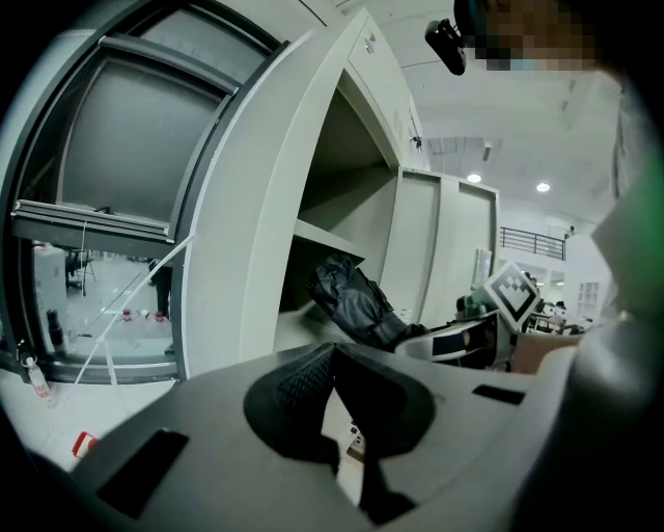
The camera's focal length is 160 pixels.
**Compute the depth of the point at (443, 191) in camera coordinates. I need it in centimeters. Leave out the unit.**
28.5

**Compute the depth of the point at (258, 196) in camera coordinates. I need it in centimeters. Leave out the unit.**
10.1

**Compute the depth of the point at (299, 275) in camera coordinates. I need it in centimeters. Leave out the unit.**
48.7

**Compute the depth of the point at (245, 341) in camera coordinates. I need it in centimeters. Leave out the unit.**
10.0

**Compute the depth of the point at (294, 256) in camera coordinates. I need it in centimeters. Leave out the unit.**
51.3

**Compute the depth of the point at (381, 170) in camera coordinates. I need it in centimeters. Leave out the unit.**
35.2

